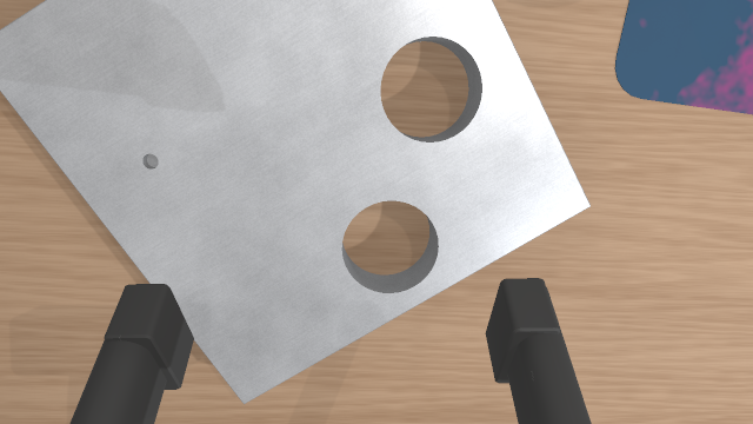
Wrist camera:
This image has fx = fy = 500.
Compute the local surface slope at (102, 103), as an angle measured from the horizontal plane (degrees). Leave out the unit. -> 0
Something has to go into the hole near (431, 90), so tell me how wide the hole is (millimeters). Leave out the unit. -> 41
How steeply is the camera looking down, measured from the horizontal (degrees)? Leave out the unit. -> 75
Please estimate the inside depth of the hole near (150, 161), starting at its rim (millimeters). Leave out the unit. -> 4
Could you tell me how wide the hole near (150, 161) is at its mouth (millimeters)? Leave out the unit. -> 6
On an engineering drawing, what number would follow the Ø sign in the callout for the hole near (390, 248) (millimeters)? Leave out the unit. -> 42
